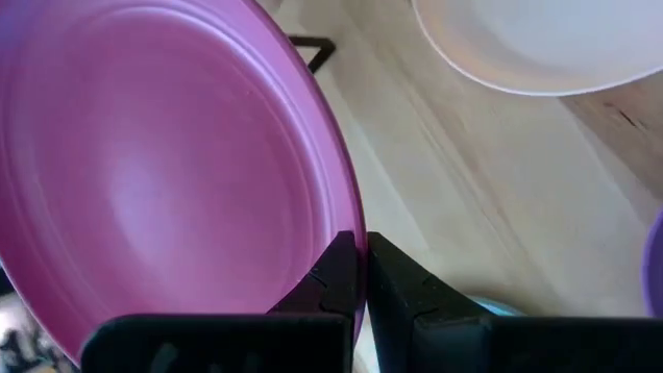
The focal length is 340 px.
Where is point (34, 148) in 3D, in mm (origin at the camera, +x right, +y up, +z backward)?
(-143, 18, -162)

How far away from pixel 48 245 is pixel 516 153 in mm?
282

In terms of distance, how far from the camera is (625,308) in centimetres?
20.8

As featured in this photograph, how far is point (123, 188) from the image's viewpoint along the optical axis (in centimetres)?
15.7

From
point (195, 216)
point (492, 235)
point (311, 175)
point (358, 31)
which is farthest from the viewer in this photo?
point (358, 31)

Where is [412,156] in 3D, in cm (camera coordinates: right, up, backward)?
(6.7, 2.4, -27.9)

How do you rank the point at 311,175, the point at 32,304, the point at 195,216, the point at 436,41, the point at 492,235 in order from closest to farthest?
the point at 311,175 < the point at 195,216 < the point at 32,304 < the point at 436,41 < the point at 492,235

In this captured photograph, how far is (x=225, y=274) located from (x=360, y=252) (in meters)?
0.079

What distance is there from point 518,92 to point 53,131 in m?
0.250

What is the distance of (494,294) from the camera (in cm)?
25.9

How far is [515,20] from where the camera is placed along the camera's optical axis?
210 mm

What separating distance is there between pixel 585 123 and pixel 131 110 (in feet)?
0.803

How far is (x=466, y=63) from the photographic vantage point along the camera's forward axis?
0.222 metres

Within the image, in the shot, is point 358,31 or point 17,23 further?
point 358,31

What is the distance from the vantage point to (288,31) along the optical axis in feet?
1.092

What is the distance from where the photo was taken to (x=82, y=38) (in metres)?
0.134

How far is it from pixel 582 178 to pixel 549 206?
26mm

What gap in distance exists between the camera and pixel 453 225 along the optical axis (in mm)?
268

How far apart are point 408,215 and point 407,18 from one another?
158 mm

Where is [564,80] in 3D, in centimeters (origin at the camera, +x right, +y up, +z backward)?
(13.5, 6.1, -19.4)

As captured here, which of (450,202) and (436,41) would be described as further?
(450,202)

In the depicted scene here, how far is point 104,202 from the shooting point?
0.162 meters
